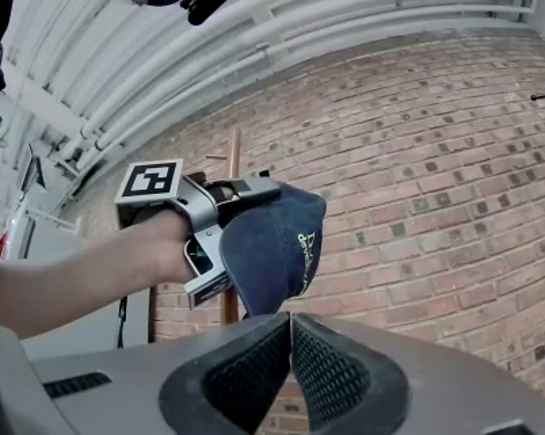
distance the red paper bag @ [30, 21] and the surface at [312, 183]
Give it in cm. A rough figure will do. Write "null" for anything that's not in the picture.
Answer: null
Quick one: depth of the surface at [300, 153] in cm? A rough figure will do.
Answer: 78
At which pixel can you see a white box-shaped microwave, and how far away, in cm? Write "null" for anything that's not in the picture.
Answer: null
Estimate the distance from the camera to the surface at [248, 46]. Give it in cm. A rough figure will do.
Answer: 93
